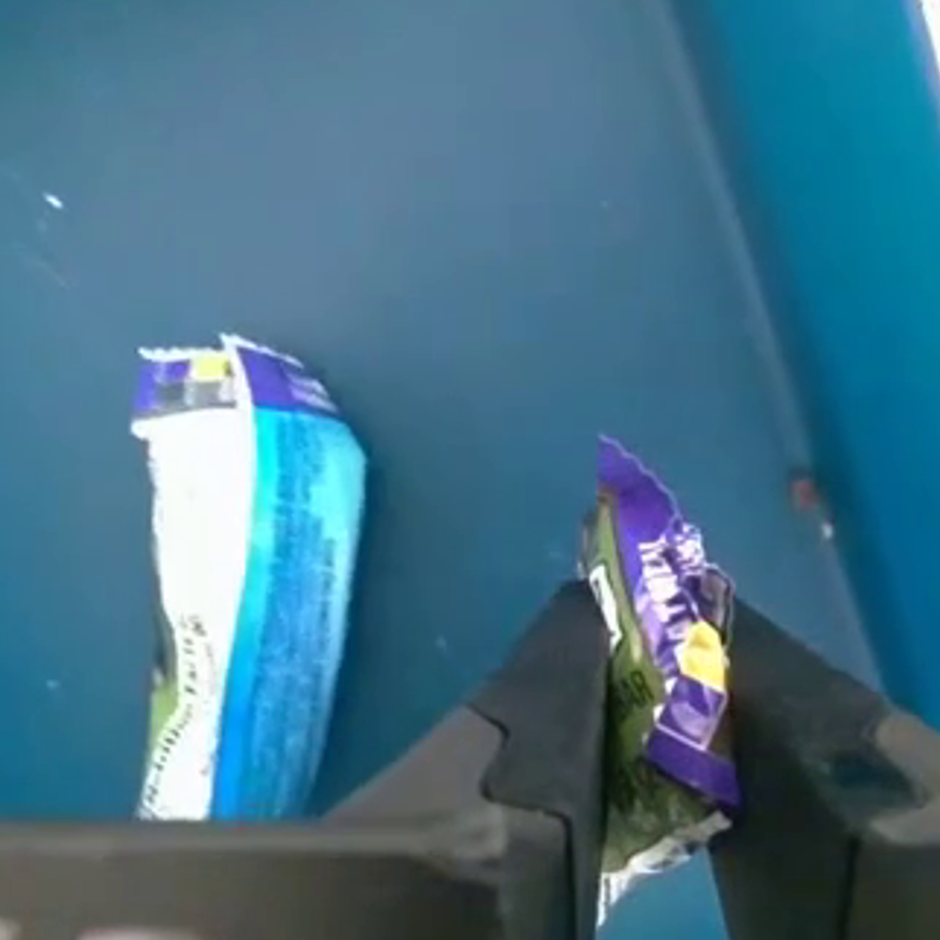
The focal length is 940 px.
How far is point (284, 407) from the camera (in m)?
0.147
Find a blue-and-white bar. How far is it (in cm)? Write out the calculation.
Location: (246, 599)
Opposite edges: (158, 579), (353, 576)
Span in the image = √((353 − 158)² + (579 − 576)²) = 195 px
Real span ≈ 3.1 cm
Distance from the camera = focal length × real span / span in the image = 940 × 3.1 / 195 = 14.9 cm
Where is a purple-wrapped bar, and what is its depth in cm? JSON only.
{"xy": [658, 655], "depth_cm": 8.3}
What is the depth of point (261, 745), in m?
0.149
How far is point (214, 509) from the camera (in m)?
0.145
